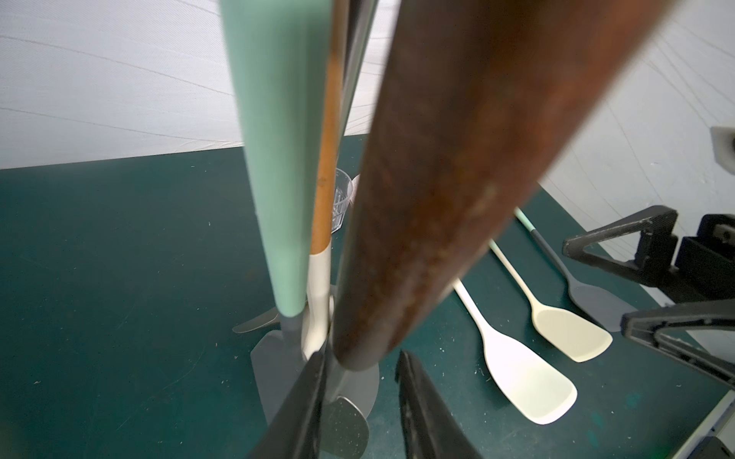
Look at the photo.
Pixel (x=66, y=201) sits 419 millimetres from the camera.
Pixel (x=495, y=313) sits 432 millimetres from the camera.
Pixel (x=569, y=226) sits 590 millimetres from the camera.
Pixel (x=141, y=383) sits 302 millimetres from the camera.
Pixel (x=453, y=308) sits 425 millimetres from the camera.
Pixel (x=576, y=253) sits 234 millimetres from the camera.
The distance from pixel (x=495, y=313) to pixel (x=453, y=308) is 75 millimetres.
